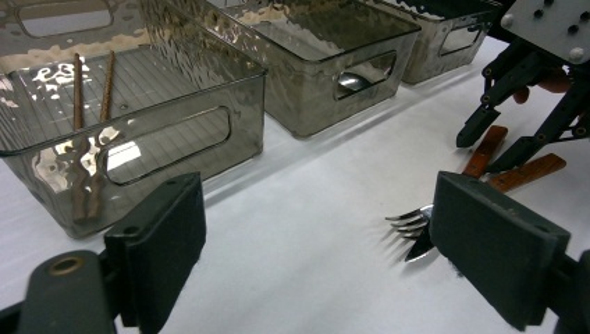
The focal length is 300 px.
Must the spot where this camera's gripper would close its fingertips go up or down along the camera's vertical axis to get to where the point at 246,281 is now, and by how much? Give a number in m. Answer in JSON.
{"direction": "down", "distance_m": 0.061}

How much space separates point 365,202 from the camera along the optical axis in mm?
232

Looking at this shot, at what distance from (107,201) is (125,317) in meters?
0.143

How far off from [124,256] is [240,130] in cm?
17.0

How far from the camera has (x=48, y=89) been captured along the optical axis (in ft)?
0.997

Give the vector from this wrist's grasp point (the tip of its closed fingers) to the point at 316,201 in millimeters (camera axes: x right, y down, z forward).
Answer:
(7, 18, 116)

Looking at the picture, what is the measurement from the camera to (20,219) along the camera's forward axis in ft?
0.652

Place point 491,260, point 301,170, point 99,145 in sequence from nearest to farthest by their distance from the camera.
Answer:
point 491,260 < point 99,145 < point 301,170

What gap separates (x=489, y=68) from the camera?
25.7 cm

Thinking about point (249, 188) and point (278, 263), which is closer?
point (278, 263)

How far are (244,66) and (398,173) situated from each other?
154mm

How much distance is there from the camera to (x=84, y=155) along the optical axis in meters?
0.159

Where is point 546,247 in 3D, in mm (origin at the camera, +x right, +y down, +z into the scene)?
(51, 16, 60)

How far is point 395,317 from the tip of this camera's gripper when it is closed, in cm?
10.9

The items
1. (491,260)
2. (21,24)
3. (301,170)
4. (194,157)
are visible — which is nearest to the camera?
(491,260)

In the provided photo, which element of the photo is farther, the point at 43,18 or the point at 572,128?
the point at 43,18

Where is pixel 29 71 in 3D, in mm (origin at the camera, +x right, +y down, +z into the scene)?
(-286, -104, 324)

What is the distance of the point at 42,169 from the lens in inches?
5.91

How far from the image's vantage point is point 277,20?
46.8 centimetres

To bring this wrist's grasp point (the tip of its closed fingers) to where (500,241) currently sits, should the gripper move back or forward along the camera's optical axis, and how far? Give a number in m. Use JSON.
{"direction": "back", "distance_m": 0.043}

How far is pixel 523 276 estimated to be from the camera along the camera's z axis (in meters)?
0.065

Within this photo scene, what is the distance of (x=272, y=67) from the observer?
25.8 cm

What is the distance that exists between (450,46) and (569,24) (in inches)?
6.78

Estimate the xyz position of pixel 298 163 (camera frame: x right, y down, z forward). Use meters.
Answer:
(0.003, -0.003, 0.257)

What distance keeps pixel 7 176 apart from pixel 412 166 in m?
0.320
